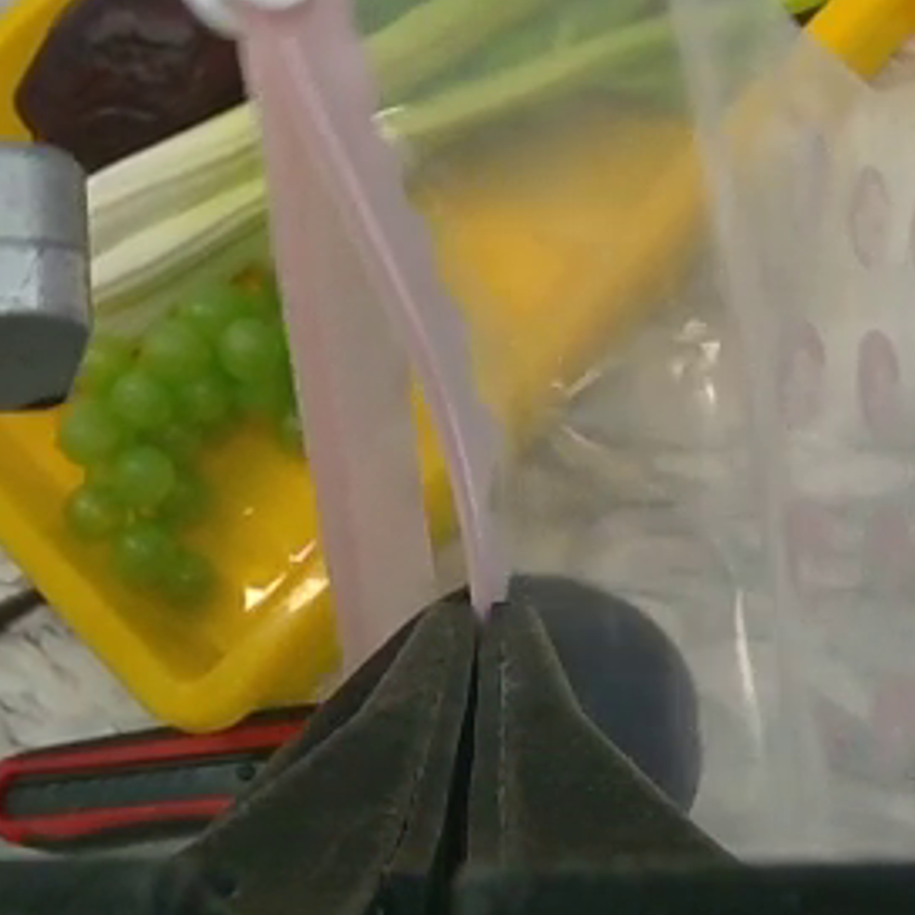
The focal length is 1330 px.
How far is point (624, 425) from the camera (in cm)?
39.3
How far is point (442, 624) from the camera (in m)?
0.139
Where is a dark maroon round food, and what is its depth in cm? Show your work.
Position in the image: (122, 72)
Edge pixels: (67, 4), (167, 136)
Size in the image = √((167 - 67)² + (136 - 4)²) = 166 px
Physical size ≈ 5.4 cm
Depth = focal length · physical size / size in the image = 1330 · 5.4 / 166 = 43.3 cm
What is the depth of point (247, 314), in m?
0.402
